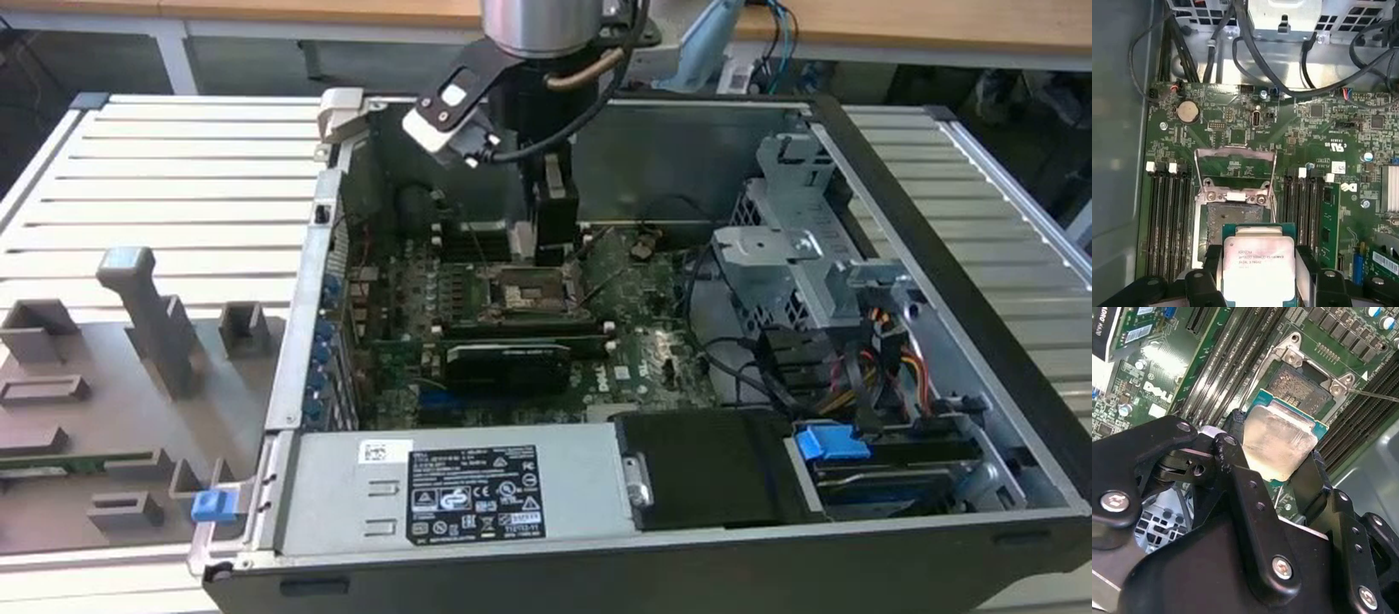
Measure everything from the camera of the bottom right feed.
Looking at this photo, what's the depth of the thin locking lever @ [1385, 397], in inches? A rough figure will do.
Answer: 8in
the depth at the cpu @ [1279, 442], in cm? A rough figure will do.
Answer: 14cm
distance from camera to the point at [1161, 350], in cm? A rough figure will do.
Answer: 20cm
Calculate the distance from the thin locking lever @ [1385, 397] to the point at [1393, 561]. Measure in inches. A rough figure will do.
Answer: 6in
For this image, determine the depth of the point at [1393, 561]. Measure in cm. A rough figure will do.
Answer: 9cm
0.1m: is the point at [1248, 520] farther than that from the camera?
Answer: no
